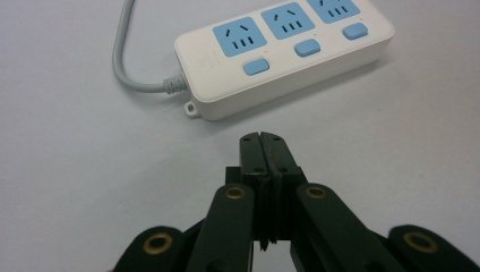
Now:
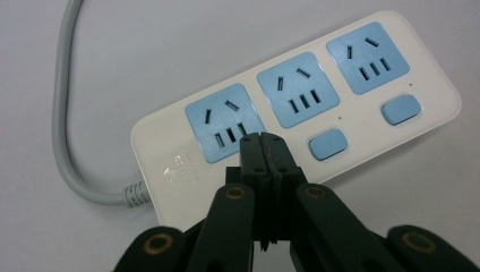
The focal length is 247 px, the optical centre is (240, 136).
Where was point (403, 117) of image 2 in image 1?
[357, 35]
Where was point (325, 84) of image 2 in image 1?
[305, 18]
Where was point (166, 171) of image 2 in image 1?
[198, 61]
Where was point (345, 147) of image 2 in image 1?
[319, 50]
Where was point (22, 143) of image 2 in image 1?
[88, 65]
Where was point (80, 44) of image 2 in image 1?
[137, 11]
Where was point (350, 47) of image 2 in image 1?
[321, 1]
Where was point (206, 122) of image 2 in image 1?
[226, 36]
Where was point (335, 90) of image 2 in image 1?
[312, 21]
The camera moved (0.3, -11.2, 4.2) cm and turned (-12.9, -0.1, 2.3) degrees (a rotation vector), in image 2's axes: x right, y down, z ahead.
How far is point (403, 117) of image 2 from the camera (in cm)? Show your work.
Match in image 1: (357, 35)
Lens distortion: small
Without the rotation = (357, 35) rotated by (12.9, 0.1, -2.3) degrees = (367, -44)
Parallax in y = -44 - 117 = -161 px
Pixels from centre = -44 - 136 = -180 px
Depth = (focal length × move down - pixels from centre × move ahead) / parallax = (247 × (-11.2) - (-180) × 4.2) / (-161) = (-2766.4 - (-756)) / (-161) = -2010.4 / (-161) = 12.5 cm
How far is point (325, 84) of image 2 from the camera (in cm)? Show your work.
Match in image 1: (305, 18)
Lens distortion: small
Without the rotation = (305, 18) rotated by (12.9, 0.1, -2.3) degrees = (309, -63)
Parallax in y = -63 - 84 = -147 px
Pixels from centre = -63 - 136 = -199 px
Depth = (focal length × move down - pixels from centre × move ahead) / parallax = (247 × (-11.2) - (-199) × 4.2) / (-147) = (-2766.4 - (-835.8)) / (-147) = -1930.6 / (-147) = 13.1 cm
